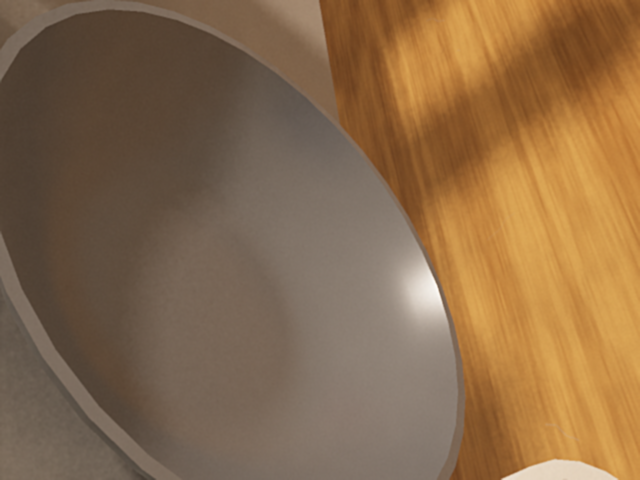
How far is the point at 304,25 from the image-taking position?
1.152 feet

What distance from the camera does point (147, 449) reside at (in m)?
0.164

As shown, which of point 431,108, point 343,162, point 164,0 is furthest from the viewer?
point 431,108

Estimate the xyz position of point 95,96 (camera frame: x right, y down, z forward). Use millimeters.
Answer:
(-56, -36, 205)

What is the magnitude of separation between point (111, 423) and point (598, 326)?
0.364m

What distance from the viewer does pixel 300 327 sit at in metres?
0.234

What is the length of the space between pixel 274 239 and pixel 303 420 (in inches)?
2.25

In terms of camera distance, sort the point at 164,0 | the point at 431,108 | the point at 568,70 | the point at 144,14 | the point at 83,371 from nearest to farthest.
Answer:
the point at 83,371, the point at 144,14, the point at 164,0, the point at 568,70, the point at 431,108

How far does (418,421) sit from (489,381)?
0.942 ft

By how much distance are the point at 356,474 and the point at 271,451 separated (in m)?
0.021

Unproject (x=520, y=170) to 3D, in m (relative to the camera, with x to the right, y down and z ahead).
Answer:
(0.129, -0.045, 0.534)

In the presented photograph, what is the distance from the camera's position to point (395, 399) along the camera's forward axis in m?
0.222

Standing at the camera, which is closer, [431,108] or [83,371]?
[83,371]

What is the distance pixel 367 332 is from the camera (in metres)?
0.238

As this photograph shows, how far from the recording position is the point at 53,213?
0.188 m

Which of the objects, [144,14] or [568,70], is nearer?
[144,14]

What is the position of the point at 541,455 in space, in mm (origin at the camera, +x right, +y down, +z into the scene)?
(119, 116, 446)

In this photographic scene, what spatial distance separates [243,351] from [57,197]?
60 mm

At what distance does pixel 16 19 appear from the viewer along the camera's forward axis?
22.3 cm

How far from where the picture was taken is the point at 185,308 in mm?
205

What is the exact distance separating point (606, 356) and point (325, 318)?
10.01 inches

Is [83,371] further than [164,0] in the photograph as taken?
No

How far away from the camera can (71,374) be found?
0.449 ft
